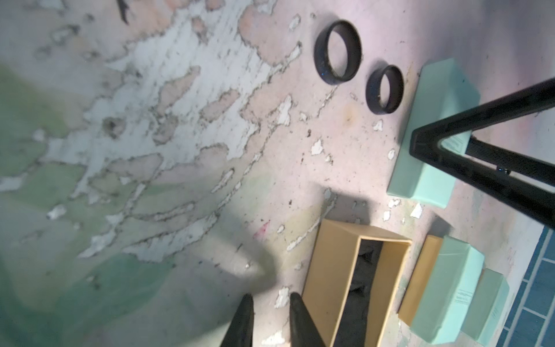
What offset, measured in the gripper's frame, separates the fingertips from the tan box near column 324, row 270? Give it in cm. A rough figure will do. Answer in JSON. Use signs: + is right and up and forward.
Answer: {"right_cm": 3, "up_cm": 1, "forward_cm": 1}
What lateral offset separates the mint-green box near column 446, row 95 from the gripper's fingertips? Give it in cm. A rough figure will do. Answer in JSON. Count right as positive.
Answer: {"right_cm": 10}
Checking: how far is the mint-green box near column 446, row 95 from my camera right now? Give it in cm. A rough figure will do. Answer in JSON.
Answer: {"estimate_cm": 11}
